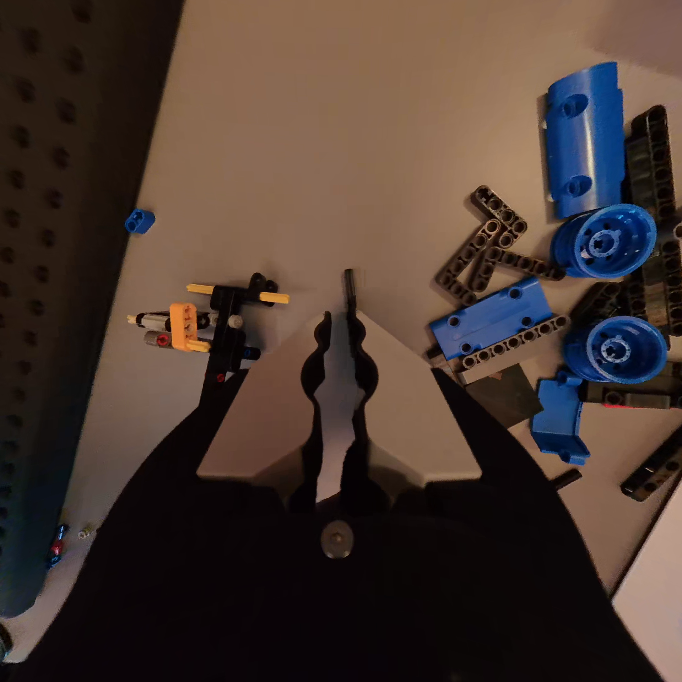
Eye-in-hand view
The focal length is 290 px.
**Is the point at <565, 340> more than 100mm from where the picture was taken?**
yes

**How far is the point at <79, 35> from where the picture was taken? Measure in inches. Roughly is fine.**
roughly 5in

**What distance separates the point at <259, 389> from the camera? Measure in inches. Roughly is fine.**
roughly 3in

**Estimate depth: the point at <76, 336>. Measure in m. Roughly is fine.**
roughly 0.18m

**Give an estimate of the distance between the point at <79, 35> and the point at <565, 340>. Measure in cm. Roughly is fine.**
roughly 28cm

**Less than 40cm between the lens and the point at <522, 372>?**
yes

